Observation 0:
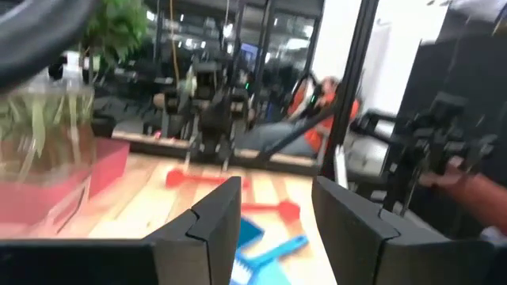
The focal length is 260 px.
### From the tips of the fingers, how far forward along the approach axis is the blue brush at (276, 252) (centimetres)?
21.7 centimeters.

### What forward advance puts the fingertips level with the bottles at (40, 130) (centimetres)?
26.3 centimeters.

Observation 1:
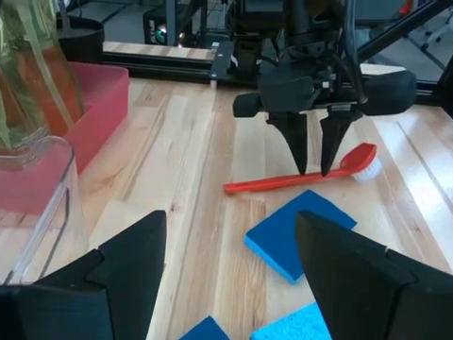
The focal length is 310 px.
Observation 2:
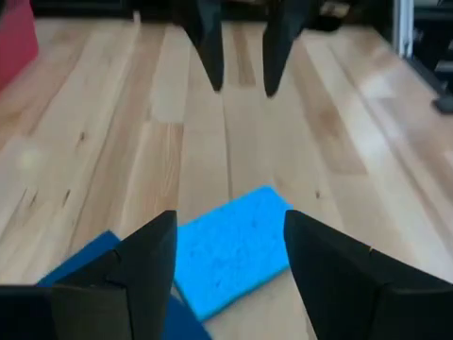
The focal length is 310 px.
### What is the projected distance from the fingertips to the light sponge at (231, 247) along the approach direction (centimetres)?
8.4 centimeters.

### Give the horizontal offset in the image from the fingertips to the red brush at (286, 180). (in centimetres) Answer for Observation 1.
Right 8.5 centimeters.

